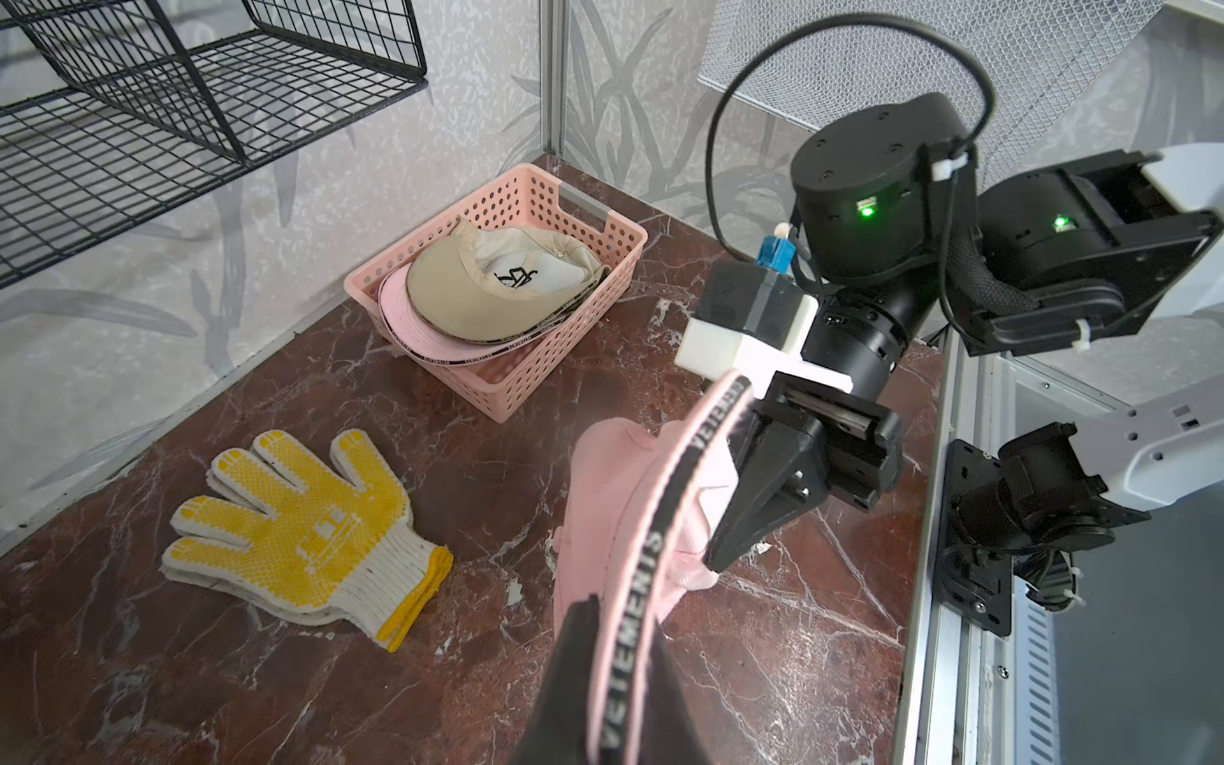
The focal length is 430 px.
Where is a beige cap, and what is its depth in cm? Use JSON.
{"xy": [478, 304], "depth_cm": 44.3}
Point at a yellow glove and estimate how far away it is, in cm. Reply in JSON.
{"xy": [312, 546], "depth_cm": 37.5}
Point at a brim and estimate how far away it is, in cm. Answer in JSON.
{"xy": [618, 686], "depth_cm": 6.0}
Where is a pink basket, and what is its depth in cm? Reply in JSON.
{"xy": [520, 200], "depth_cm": 61.3}
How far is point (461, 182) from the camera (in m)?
0.672
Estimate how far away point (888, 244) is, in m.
0.205
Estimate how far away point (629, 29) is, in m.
0.632
